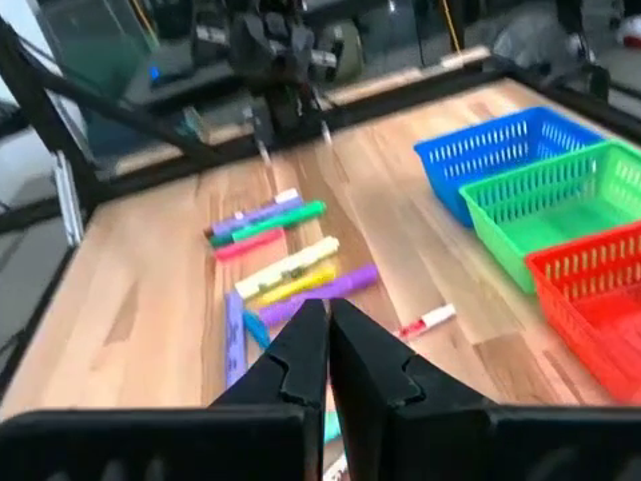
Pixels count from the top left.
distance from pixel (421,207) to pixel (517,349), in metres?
0.210 metres

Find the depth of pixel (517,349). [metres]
0.341 metres

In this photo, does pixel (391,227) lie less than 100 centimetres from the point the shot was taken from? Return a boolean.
True

